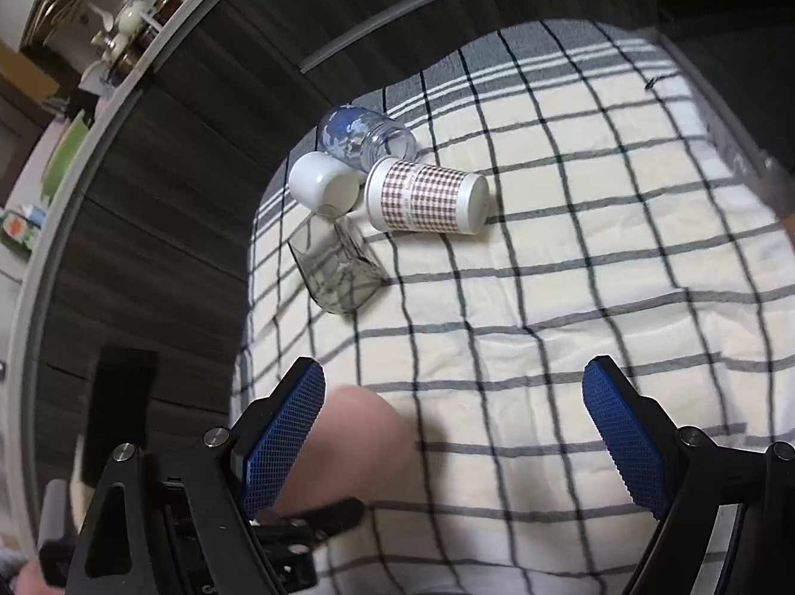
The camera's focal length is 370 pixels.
Prompt: If x were measured leftward from the right edge, which of the cloth at [621, 241] and the image centre would have the higher x, the object or the centre?
Response: The centre

Prompt: If the gripper is at the image centre, which way, left or right, must it move in the image to get away from the cloth at [621, 241]?
Response: Left

